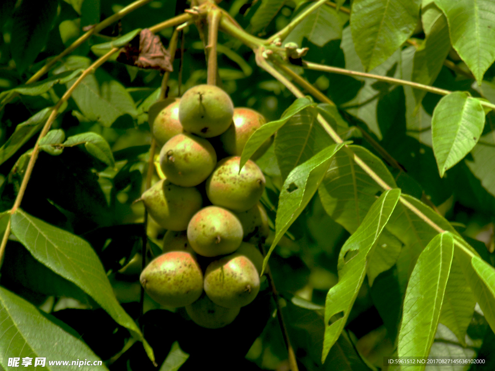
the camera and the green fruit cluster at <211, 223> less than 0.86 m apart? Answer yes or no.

Yes.

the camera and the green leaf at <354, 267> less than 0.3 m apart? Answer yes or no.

No.

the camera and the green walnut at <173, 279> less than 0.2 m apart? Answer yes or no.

No.

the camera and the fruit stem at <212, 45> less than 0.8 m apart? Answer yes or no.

Yes.

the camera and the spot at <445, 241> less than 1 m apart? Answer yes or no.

Yes.

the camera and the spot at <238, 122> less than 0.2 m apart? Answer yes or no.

No.

